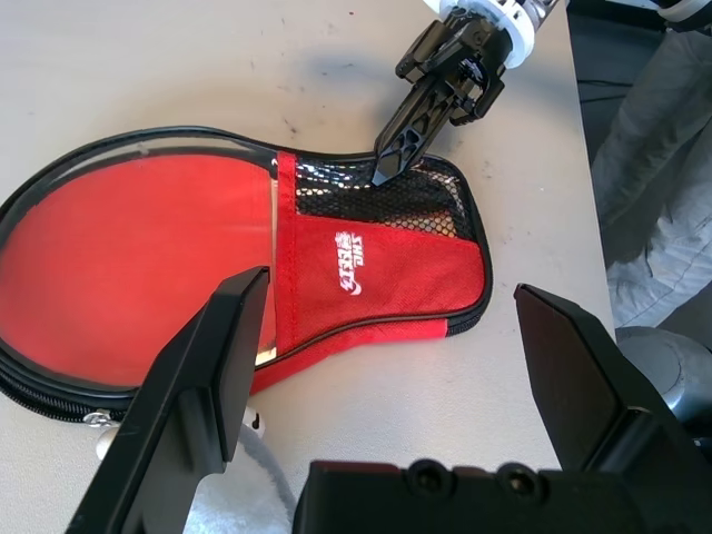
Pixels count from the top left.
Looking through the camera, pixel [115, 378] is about 8.6in away.
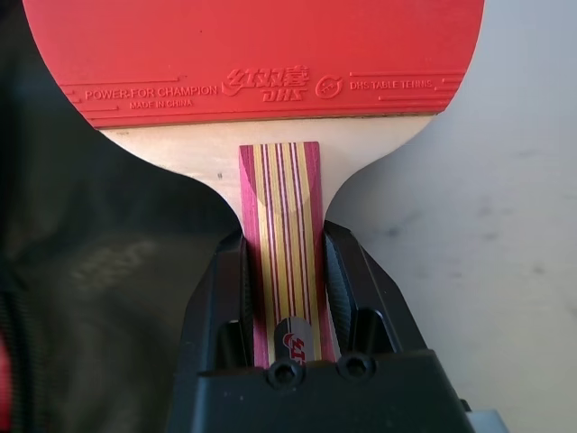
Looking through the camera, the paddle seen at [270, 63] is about 4.1in away.
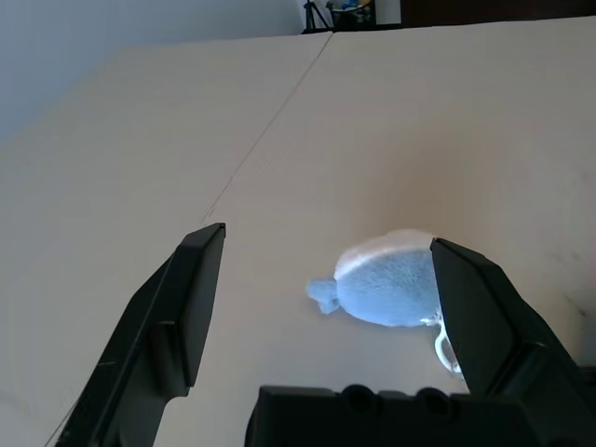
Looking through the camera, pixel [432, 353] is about 10.1in away.
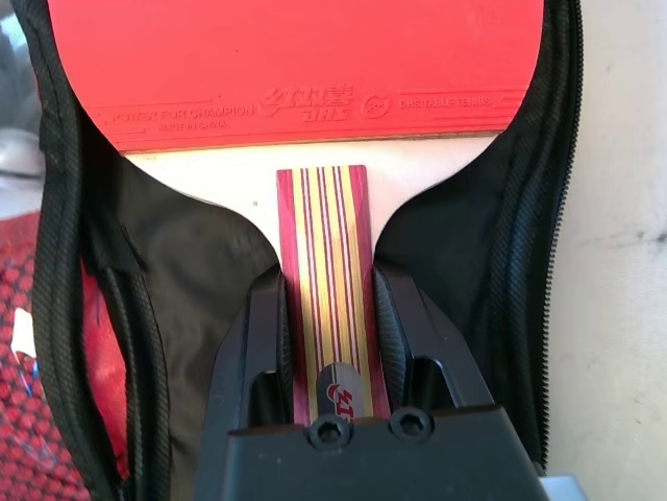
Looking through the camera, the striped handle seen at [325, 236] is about 4.2in away.
